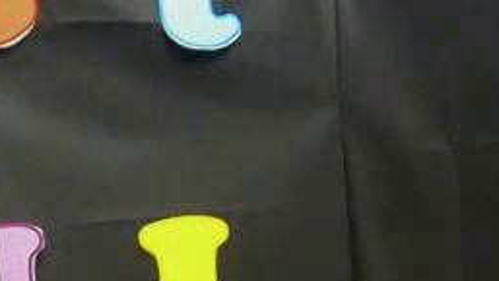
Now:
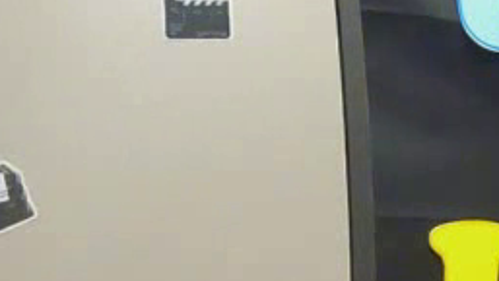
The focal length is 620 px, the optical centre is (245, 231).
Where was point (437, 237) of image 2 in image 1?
[147, 236]
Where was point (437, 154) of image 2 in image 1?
[143, 155]
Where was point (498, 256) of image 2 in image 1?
[213, 248]
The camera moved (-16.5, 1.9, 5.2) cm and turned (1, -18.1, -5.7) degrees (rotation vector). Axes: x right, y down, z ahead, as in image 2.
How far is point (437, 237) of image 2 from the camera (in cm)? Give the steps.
Same point in image 1: (147, 236)
Lens distortion: too large to triangulate
Depth by eye ≈ 108.6 cm
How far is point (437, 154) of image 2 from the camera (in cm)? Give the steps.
Same point in image 1: (143, 155)
Lens distortion: too large to triangulate
Depth by eye ≈ 108.5 cm
